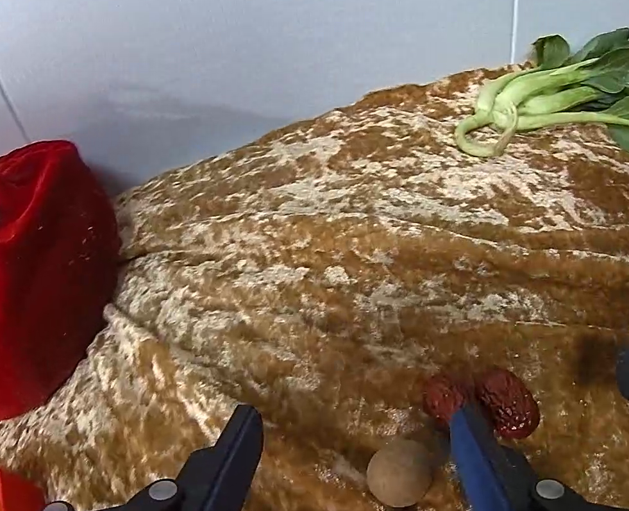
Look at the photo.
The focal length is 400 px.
<question>Could you estimate how far the spot at pixel (x=249, y=192) is from the camera, in mm?</question>
<answer>231mm.</answer>
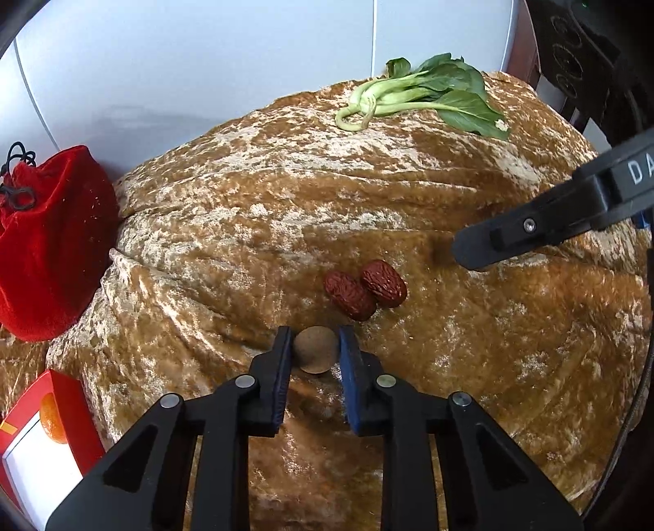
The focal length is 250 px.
<question>Could you estimate how far the longan located at (x=315, y=354) is from the camera, in mm?</question>
<answer>107mm.</answer>
